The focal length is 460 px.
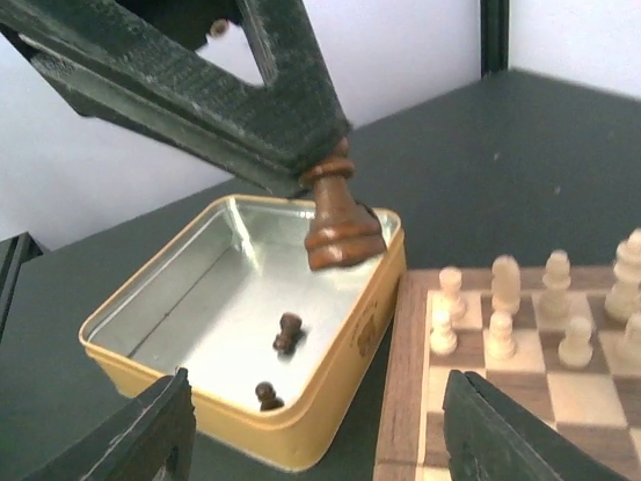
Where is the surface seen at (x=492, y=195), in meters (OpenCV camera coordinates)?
(0.160, -0.042, 0.428)

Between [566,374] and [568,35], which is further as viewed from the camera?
[568,35]

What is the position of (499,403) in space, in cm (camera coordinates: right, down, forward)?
(3.0, 2.7, 7.6)

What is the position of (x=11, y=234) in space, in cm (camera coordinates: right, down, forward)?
(-40.7, -0.8, 57.7)

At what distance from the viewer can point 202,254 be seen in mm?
403

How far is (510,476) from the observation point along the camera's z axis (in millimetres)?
65

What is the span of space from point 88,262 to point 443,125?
0.449 m

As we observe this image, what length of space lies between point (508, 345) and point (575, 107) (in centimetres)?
39.8

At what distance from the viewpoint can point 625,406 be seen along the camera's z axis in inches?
8.77

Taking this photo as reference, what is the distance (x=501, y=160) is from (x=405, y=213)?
126 mm

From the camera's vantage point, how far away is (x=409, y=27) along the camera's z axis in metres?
0.654

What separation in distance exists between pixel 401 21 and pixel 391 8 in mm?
24

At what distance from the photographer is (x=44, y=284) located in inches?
18.75

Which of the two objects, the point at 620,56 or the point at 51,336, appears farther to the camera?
the point at 620,56

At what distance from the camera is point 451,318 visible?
287mm

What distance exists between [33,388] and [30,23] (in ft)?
1.187

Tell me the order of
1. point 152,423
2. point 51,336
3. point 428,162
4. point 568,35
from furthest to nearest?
point 568,35, point 428,162, point 51,336, point 152,423

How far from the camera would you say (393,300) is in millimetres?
331

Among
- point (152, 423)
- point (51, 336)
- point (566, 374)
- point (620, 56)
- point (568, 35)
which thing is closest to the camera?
point (152, 423)

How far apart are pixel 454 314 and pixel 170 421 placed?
23.5 centimetres

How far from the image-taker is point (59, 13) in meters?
0.079

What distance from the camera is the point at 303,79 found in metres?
0.085
